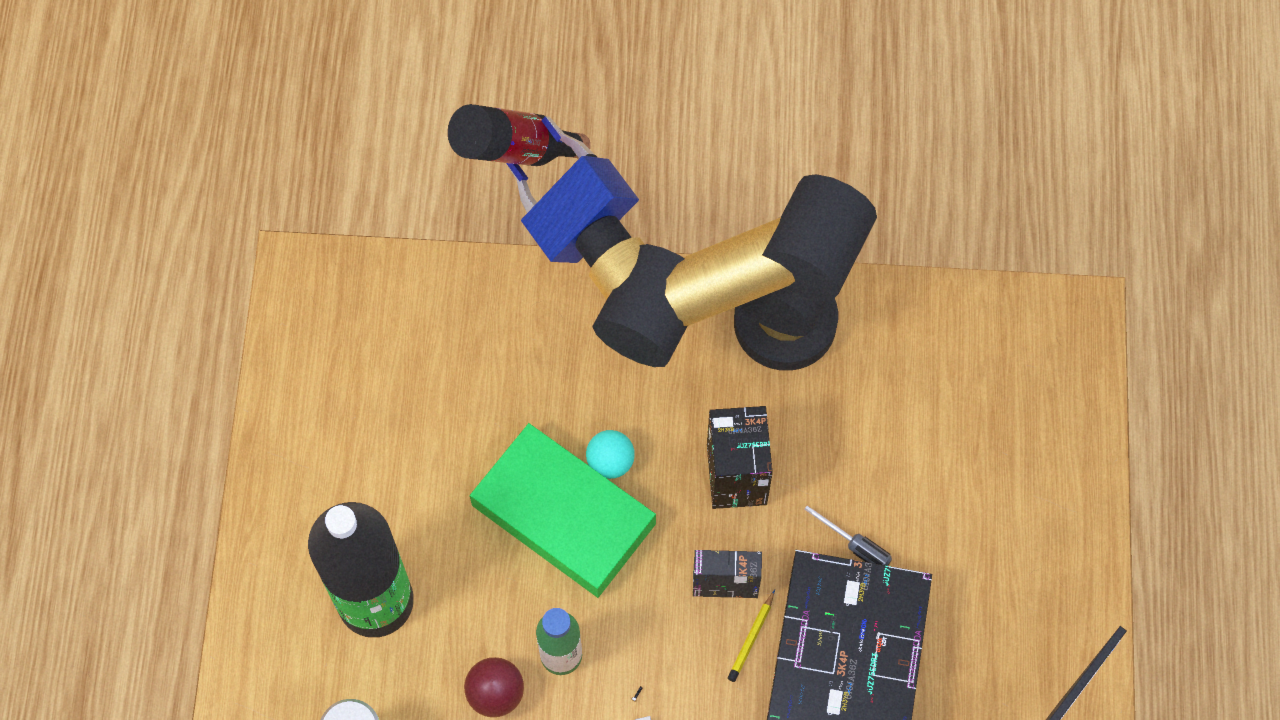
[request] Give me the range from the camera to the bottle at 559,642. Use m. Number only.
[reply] 2.36
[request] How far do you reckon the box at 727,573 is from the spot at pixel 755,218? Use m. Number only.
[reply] 1.10
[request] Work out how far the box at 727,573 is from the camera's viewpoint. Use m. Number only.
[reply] 2.42
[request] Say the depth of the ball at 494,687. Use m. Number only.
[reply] 2.40
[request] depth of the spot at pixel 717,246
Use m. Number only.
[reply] 2.39
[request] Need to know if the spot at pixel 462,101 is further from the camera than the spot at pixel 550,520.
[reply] yep
